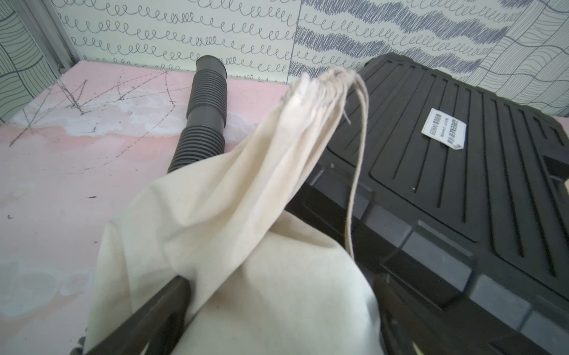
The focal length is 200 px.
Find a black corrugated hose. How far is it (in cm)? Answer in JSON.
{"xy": [206, 114], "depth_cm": 22.1}
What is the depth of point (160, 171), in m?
0.215
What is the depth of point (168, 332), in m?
0.080
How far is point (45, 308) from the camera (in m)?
0.133
